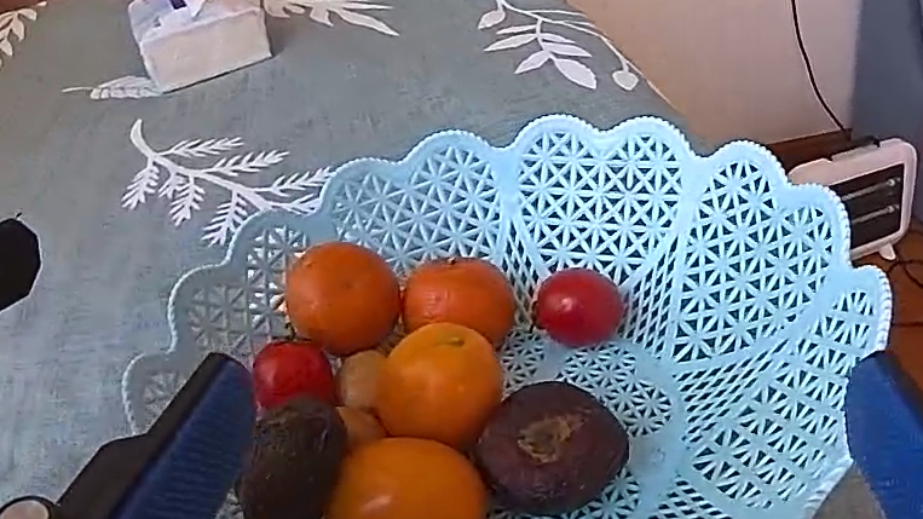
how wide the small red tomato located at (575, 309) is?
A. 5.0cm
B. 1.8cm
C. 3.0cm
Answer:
C
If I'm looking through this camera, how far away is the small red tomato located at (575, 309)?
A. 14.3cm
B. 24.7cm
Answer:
B
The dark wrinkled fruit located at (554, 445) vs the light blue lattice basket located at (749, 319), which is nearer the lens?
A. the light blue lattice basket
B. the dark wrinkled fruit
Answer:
B
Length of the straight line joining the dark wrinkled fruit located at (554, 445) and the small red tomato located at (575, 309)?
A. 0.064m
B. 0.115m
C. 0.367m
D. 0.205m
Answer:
A
